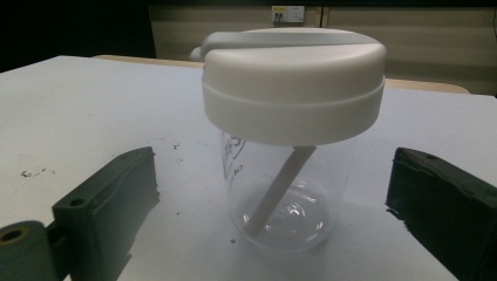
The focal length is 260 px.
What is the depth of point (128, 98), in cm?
36.2
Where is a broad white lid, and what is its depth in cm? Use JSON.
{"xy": [292, 96], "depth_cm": 8.7}
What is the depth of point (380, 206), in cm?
18.2
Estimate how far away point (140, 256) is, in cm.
15.4
